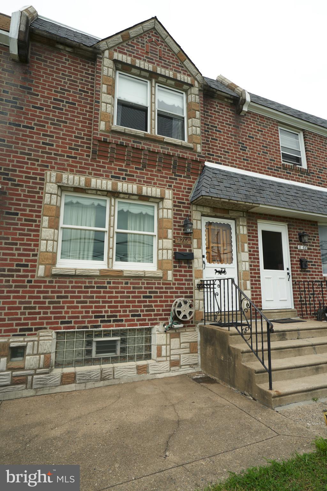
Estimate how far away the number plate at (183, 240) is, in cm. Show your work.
Opposite edges: (173, 240), (191, 241)
Actual size: about 37.0 cm
Size in the image = sqrt((191 - 173)^2 + (241 - 240)^2) = 18 px
Focal length: about 260 px
Depth = focal length * actual size / size in the image = 260 * 37.0 / 18 = 534.4 cm
